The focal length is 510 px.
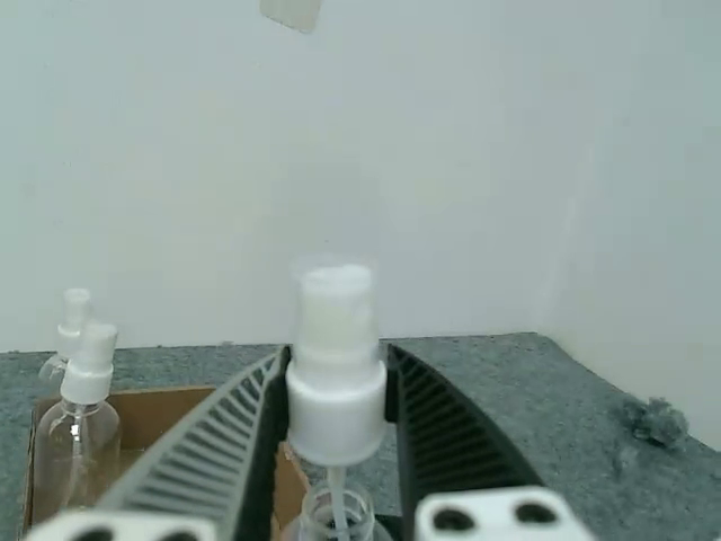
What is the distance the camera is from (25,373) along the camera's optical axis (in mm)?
450

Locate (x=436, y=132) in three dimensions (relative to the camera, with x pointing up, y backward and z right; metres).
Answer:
(0.168, -0.607, 0.093)

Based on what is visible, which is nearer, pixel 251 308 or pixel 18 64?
pixel 18 64

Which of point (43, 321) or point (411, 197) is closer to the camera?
point (43, 321)

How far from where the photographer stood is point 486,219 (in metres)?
0.708

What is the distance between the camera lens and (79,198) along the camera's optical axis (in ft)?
1.475

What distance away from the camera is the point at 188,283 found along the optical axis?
530 mm

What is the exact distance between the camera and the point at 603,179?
0.766 meters

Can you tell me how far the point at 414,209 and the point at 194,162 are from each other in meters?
0.274

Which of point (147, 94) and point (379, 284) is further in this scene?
point (379, 284)

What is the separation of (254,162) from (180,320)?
18.5cm

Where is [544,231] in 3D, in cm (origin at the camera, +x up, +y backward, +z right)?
(6.5, -78.1, 28.5)

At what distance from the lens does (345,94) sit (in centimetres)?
53.0

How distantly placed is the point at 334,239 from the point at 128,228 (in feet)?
0.724

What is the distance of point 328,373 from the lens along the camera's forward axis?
115 millimetres

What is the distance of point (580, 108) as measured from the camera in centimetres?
71.1

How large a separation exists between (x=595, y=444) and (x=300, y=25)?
0.553m

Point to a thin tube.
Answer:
[335, 496]
